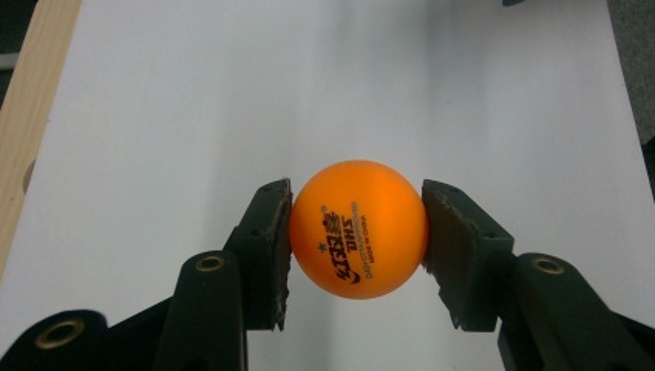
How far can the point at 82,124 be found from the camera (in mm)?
335

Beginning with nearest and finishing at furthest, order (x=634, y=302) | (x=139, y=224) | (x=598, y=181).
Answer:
(x=634, y=302)
(x=598, y=181)
(x=139, y=224)

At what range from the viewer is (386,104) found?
0.274m

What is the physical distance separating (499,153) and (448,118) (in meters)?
0.046

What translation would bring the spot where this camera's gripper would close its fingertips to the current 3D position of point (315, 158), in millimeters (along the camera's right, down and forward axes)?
(-19, -30, 161)

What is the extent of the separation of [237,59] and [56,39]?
0.829 feet

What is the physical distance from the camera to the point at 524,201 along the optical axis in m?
0.233

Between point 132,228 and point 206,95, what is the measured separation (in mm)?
137

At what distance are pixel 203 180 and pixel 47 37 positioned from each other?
303mm

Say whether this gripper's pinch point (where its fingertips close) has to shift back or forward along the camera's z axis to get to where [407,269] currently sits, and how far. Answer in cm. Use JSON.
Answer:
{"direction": "back", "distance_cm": 3.5}

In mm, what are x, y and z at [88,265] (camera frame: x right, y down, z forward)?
(-209, 69, 291)

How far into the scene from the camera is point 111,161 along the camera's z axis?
0.316m

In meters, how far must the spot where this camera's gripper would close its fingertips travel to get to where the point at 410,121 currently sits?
0.173

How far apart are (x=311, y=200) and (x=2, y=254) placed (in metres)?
0.408

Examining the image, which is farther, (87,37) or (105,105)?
(87,37)

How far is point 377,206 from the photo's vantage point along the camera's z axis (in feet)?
0.247

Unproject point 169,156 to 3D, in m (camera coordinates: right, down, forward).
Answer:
(-0.144, -0.026, 0.304)

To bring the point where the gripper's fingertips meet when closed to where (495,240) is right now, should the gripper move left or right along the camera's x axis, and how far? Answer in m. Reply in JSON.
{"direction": "right", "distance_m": 0.024}

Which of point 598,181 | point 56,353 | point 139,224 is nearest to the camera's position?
point 56,353

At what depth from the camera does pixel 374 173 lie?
0.267 feet

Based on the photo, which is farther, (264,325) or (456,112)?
(456,112)

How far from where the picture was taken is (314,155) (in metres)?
0.275

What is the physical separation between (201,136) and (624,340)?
306mm

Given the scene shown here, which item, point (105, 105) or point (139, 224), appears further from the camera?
point (105, 105)

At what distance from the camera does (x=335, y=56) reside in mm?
296

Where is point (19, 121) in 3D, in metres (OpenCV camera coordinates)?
(-0.342, -0.072, 0.370)

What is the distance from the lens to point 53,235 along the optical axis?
0.307 metres
